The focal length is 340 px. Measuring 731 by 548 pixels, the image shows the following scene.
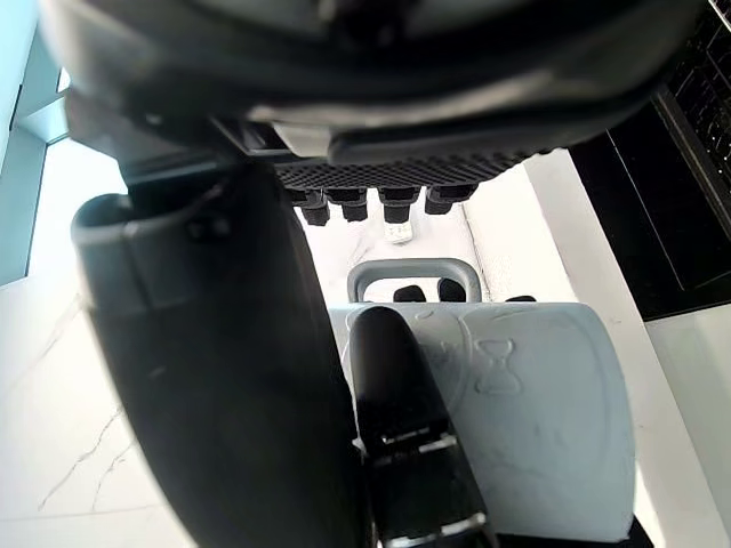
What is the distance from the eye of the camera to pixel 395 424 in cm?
7.1

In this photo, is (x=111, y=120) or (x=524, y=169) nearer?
(x=111, y=120)

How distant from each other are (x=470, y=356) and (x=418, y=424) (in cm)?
3.0

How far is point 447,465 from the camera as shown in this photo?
6.6cm

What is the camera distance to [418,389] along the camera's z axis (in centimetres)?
7.5

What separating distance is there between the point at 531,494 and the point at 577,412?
22mm

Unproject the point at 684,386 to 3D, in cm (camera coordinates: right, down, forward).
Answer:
(23.2, 7.8, 25.2)

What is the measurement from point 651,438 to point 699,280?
140 millimetres

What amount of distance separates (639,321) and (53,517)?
1.362 m

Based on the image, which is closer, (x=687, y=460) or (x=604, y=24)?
(x=604, y=24)

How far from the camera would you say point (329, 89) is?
49 millimetres

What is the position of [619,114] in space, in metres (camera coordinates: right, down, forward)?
(0.040, -0.027, 0.055)

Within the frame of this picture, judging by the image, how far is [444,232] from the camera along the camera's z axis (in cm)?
87.6

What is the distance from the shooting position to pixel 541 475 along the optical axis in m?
0.082

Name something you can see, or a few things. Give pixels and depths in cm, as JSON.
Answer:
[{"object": "cup", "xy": [536, 400], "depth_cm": 8.6}]

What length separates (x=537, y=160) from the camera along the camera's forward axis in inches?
11.72

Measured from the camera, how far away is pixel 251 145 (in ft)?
0.192

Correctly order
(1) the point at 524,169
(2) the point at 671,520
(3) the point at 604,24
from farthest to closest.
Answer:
(1) the point at 524,169, (2) the point at 671,520, (3) the point at 604,24
